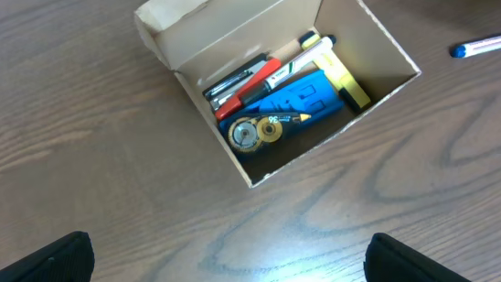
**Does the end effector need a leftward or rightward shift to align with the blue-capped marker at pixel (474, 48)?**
To bring the tool in line with the blue-capped marker at pixel (474, 48), nudge it right.

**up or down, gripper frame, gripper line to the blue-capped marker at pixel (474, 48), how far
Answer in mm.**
In the wrist camera image, the vertical offset of the blue-capped marker at pixel (474, 48) from the gripper's pointing line is 20 mm up.

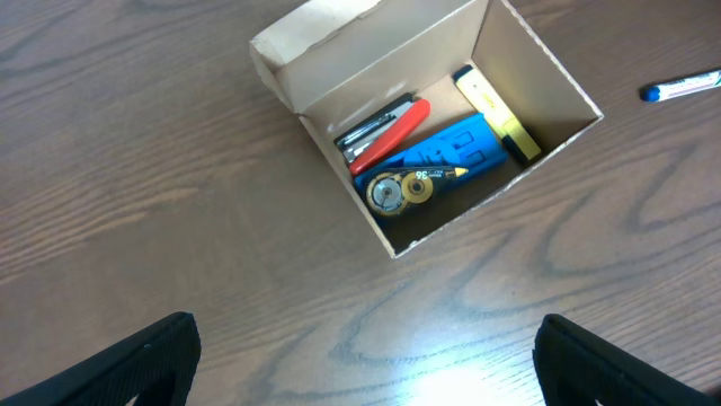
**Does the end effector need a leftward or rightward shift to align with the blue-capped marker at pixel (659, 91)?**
To bring the tool in line with the blue-capped marker at pixel (659, 91), nudge it right.

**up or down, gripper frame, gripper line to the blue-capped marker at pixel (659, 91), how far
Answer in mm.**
In the wrist camera image, the vertical offset of the blue-capped marker at pixel (659, 91) from the gripper's pointing line is 15 mm up.

